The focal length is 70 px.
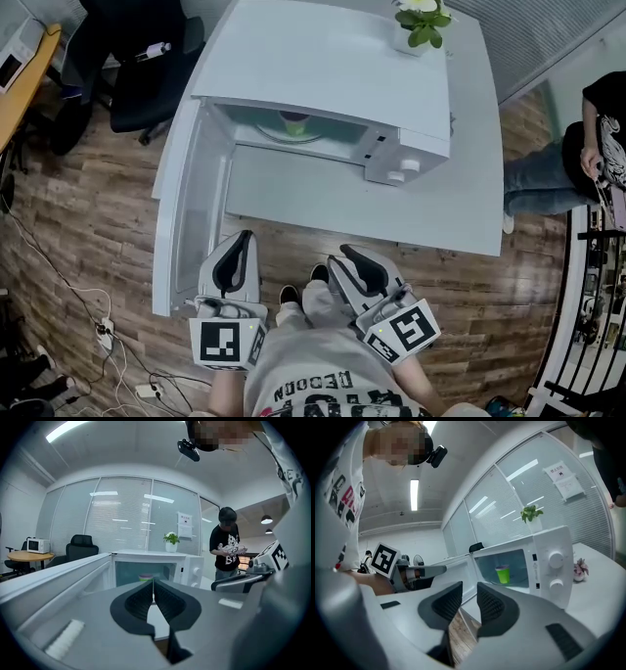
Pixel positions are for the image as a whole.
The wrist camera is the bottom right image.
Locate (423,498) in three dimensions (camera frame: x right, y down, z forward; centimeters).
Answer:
(-205.5, -201.0, 243.5)

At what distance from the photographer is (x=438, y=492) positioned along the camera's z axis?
2.471m

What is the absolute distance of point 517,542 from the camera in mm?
223

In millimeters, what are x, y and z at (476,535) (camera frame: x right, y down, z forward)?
(120, -213, 1615)

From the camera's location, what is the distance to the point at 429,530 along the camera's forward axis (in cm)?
320.7

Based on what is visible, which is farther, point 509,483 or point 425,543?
point 425,543

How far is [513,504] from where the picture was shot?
91.0 centimetres

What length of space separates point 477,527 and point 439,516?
9.069 feet

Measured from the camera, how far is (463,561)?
0.399 m

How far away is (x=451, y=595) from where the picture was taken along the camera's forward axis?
7.5 centimetres

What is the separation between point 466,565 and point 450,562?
100 millimetres

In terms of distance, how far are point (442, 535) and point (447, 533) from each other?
68.4cm

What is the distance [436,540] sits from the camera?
10.618 ft

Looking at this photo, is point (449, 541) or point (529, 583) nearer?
point (529, 583)

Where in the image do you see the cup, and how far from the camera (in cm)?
(503, 575), 32.3 cm

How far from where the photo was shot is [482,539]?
59.60 inches

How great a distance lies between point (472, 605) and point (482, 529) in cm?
133.1
